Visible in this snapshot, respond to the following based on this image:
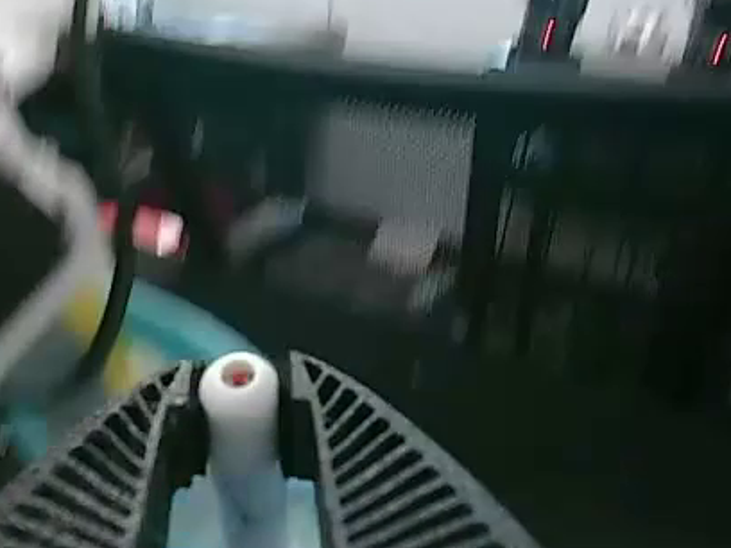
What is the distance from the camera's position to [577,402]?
17.27 inches

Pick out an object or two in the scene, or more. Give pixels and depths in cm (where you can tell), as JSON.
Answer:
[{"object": "pen", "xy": [242, 434], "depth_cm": 12.8}, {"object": "cyan pouch", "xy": [181, 355]}]

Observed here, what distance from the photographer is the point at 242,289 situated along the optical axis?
21.18 inches

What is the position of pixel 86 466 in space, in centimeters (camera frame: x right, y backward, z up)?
(-3.5, -10.2, -2.4)

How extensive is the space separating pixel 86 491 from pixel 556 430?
35.1 centimetres

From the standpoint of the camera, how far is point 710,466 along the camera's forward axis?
0.400 metres

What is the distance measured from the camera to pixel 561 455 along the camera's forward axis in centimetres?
40.4

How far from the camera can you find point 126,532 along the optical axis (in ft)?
0.298

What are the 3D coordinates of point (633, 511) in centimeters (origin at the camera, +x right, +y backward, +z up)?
(11.6, -37.3, -10.3)

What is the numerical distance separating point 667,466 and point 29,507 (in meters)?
0.361

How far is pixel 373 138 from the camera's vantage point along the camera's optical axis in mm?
573

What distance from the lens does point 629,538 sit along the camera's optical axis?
36.0 cm

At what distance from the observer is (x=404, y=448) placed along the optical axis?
108 millimetres
